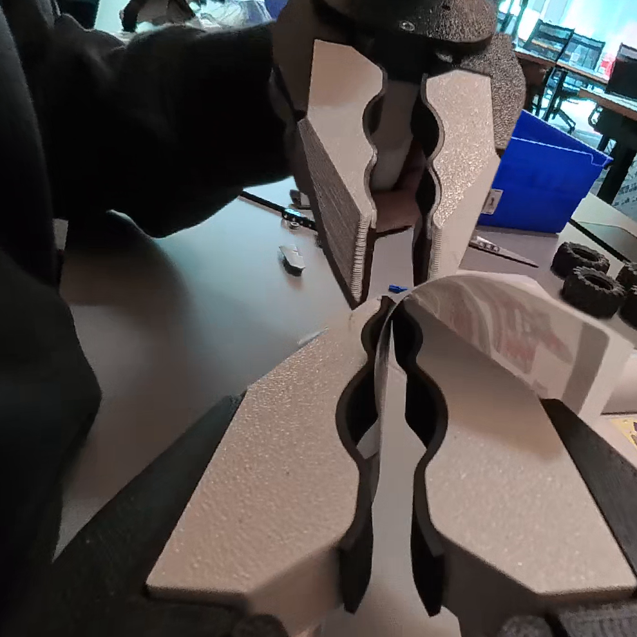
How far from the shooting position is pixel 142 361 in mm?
292

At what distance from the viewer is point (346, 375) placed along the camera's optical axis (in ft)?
0.33

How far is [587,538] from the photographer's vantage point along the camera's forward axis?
6.4 centimetres

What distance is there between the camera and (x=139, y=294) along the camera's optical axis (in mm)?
343

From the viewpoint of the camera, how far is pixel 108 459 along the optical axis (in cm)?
23.6

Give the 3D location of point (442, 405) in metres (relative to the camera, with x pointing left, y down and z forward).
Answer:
(-0.023, 0.016, 0.091)

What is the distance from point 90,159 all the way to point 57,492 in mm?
215

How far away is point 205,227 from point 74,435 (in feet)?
0.80

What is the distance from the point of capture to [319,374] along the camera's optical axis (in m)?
0.10

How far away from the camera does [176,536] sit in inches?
2.83

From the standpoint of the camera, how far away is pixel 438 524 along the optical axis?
6.9 cm

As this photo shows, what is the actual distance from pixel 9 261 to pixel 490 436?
22.6 centimetres

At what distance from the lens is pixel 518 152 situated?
0.53 meters

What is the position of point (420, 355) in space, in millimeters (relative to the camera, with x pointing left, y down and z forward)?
(-22, 8, 104)

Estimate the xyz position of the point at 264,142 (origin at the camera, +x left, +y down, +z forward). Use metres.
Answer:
(0.028, -0.100, 0.312)
